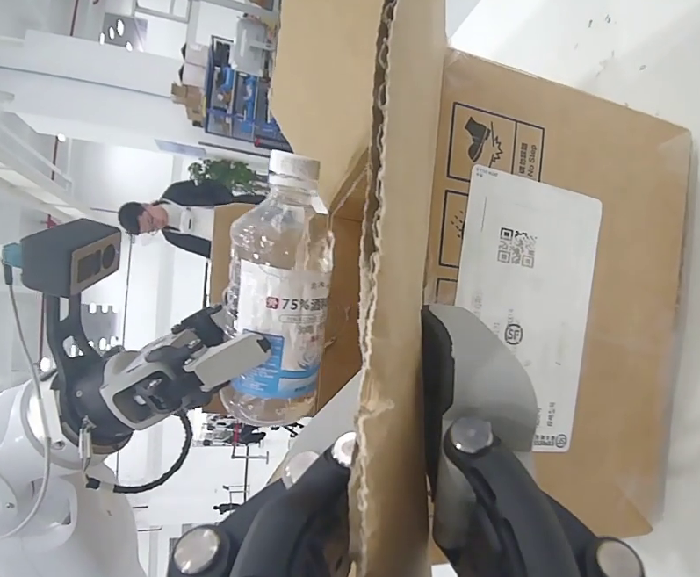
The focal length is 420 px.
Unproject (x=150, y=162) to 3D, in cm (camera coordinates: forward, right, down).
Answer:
(684.3, -295.9, -184.6)

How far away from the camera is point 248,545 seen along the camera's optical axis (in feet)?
0.21

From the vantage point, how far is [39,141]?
6.01 meters

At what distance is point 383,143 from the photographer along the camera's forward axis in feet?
0.31

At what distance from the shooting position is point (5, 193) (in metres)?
5.67

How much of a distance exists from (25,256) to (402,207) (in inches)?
10.90

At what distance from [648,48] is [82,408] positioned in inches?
17.99

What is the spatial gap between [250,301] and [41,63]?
21.478ft

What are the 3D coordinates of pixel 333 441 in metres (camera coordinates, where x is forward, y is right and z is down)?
(0.090, -0.005, 0.033)

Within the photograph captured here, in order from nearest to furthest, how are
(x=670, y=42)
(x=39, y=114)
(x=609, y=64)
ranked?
(x=670, y=42) < (x=609, y=64) < (x=39, y=114)

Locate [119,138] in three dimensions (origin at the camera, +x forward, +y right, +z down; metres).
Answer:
(5.733, -2.849, -1.830)

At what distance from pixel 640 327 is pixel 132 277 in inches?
302.42

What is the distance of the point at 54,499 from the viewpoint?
0.33 metres

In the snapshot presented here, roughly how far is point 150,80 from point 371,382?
250.85 inches

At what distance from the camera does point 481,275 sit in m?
0.17

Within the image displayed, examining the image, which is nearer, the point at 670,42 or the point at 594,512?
the point at 594,512

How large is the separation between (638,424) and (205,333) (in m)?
0.30

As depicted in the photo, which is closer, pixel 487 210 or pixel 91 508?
pixel 487 210

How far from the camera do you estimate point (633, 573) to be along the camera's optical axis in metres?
0.06

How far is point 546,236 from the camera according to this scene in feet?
0.59

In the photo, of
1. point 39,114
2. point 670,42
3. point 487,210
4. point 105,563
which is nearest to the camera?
point 487,210

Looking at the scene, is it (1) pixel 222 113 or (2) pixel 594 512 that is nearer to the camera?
(2) pixel 594 512

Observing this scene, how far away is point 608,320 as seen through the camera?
188mm
